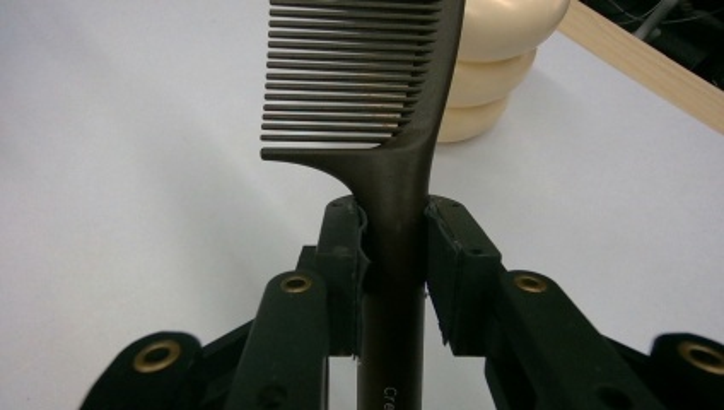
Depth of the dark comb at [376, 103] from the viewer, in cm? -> 9.5 centimetres
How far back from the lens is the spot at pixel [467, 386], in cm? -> 17.6 centimetres
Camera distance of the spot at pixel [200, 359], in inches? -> 2.4 inches
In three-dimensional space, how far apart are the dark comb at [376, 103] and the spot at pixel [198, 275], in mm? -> 142 millimetres
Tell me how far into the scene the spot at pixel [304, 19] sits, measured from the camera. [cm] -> 9.3 centimetres
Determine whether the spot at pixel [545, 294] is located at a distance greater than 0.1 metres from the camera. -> nope
